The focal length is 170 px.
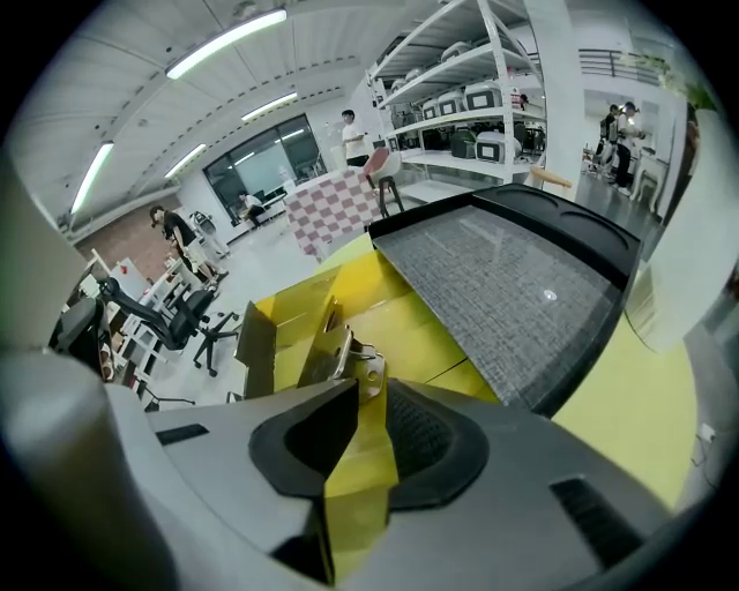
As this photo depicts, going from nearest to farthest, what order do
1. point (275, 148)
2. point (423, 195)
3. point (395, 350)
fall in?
point (395, 350), point (423, 195), point (275, 148)

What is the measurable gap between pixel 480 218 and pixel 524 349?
0.170 m

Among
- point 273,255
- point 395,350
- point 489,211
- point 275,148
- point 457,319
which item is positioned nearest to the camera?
point 457,319

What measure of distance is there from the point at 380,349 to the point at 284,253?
2.935m

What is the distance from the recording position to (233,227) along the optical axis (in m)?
4.659

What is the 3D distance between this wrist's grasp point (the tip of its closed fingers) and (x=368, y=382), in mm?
44

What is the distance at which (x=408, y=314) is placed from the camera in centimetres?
19.1

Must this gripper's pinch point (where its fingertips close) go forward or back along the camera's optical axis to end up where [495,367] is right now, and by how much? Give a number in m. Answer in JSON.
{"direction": "back", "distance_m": 0.032}

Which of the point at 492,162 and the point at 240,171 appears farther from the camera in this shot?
the point at 240,171

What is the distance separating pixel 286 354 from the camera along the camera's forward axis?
193 millimetres

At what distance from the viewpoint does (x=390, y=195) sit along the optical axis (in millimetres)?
2133

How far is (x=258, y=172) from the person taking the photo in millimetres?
4114

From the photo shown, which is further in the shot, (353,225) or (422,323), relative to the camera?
(353,225)

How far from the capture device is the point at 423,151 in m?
2.085

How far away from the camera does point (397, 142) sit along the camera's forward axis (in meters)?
4.288

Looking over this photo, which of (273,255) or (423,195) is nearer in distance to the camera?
(423,195)

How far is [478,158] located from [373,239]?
1805 millimetres

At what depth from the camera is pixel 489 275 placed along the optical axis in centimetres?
12.0

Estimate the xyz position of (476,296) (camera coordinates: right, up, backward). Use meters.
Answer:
(0.072, -0.002, -0.110)

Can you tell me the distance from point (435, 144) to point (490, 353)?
4.242 meters

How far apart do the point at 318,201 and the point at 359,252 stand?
116.2cm

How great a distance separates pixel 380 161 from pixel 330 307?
2592mm

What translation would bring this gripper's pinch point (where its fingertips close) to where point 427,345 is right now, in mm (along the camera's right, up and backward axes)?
(60, 3, -52)

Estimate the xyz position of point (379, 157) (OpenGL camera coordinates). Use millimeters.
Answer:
(97, 1860, -2013)

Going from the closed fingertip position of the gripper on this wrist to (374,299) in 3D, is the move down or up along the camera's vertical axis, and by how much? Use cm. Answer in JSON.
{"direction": "up", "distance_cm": 4.6}

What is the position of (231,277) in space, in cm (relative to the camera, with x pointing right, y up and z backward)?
(-261.4, 30.3, -271.0)

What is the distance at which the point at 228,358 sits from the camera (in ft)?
4.386
